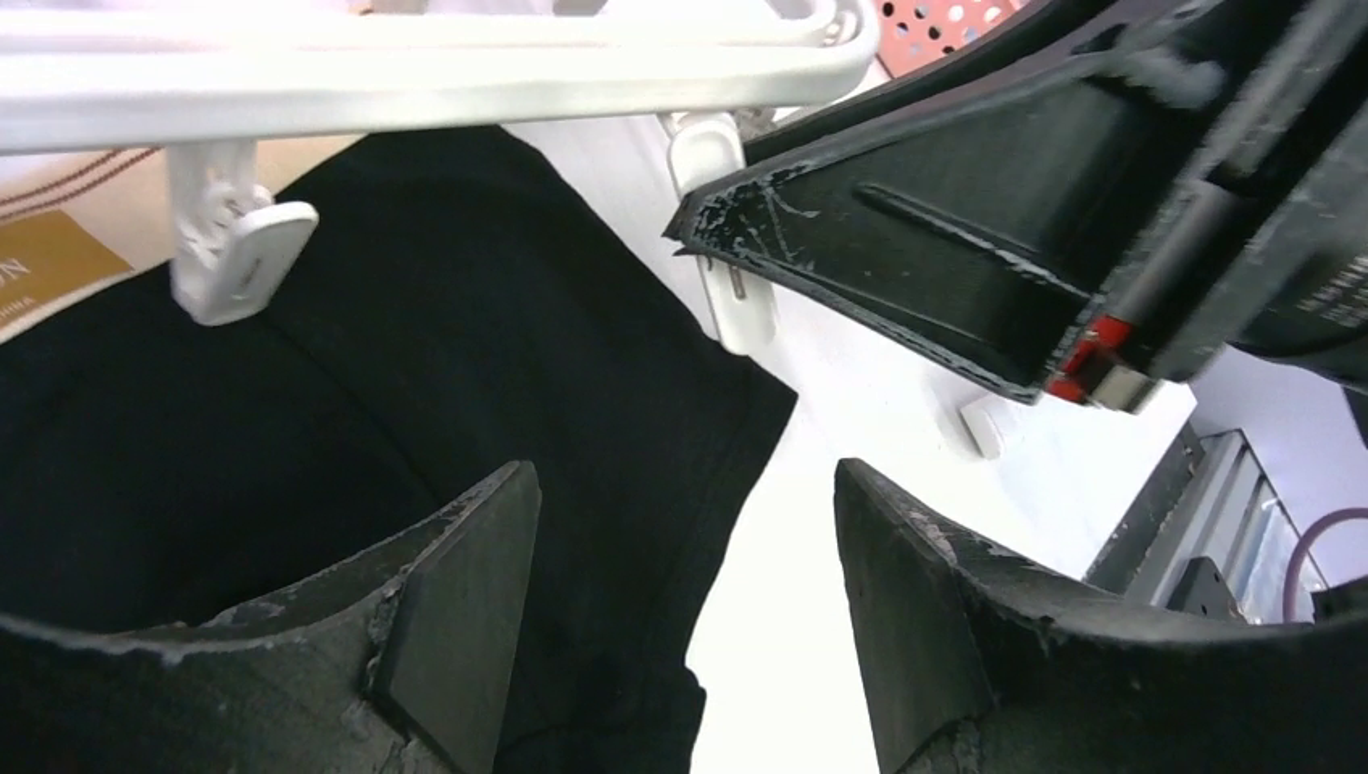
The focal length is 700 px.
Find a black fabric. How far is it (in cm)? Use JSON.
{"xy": [468, 342], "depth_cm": 21.4}
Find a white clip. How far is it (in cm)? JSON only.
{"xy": [244, 234], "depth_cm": 13.3}
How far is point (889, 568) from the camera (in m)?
0.11
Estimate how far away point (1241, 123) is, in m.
0.11
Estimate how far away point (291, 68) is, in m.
0.11
